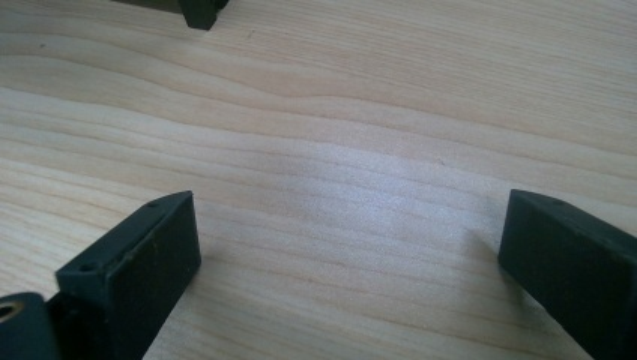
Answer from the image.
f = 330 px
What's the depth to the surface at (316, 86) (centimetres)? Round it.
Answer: 11 centimetres
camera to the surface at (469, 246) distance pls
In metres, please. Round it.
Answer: 0.09 metres
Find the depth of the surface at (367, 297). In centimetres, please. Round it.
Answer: 9 centimetres
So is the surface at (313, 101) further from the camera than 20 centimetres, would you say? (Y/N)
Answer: N
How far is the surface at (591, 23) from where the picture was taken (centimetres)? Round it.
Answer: 13 centimetres
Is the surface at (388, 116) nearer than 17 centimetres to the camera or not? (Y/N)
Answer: Y
